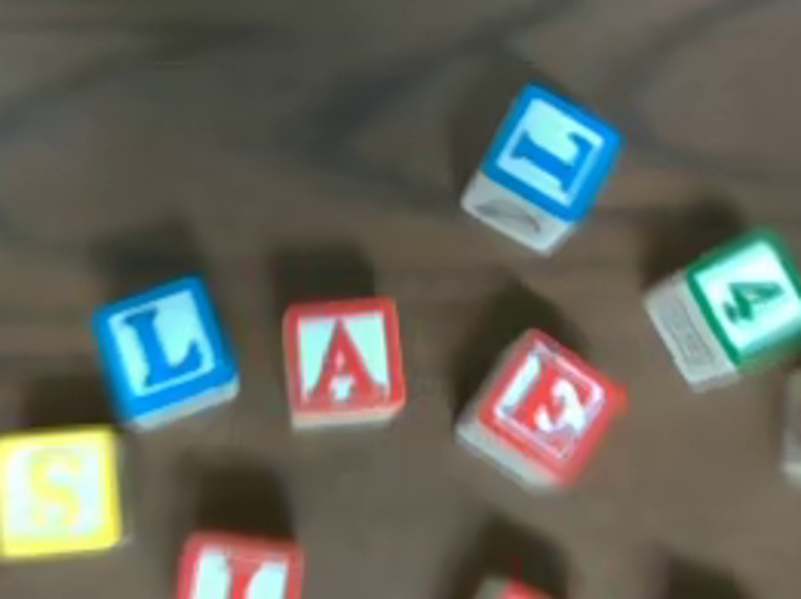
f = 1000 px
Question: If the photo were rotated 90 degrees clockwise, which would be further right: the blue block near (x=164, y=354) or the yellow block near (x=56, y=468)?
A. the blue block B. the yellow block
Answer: A. the blue block

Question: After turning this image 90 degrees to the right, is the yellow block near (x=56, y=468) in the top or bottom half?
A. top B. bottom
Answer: A. top

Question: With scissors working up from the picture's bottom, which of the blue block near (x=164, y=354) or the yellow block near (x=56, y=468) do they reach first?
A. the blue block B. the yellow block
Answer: B. the yellow block

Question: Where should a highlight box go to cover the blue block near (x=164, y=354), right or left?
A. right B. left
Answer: B. left

